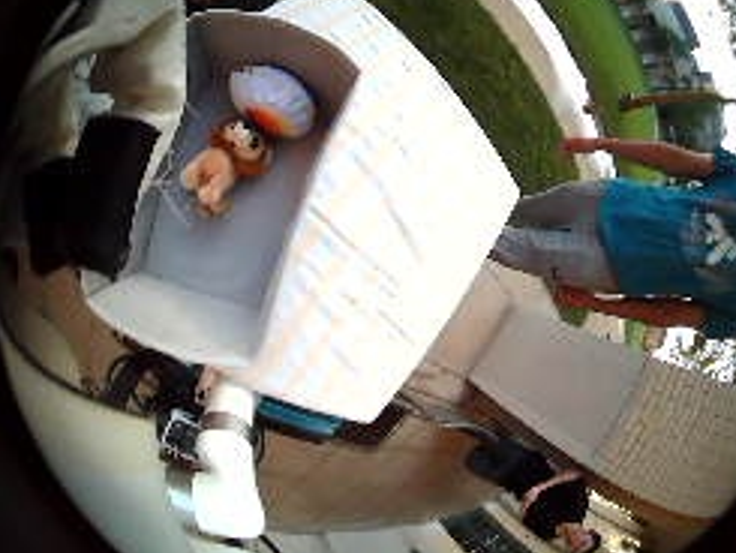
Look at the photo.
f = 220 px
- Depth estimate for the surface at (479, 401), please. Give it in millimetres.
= 1834
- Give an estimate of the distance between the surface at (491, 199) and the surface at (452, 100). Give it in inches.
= 10.0
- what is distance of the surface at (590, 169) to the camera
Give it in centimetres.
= 182.8
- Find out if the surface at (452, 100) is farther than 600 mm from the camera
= no
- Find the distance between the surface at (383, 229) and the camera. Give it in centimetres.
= 40.3
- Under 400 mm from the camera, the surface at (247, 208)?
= yes
